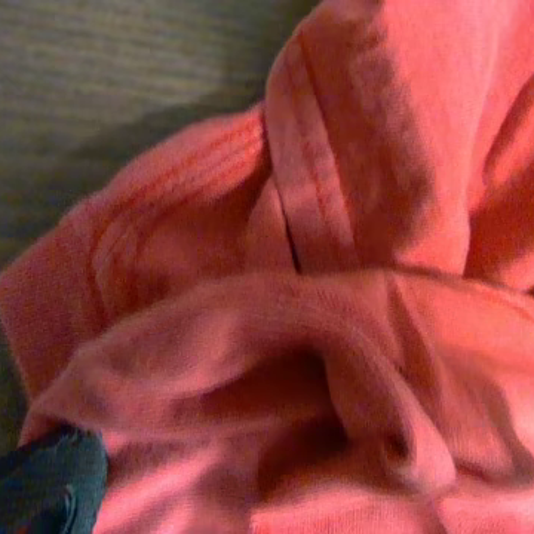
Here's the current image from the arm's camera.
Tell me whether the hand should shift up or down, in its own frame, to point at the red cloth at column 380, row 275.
Up
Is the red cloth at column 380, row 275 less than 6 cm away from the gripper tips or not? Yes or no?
Yes
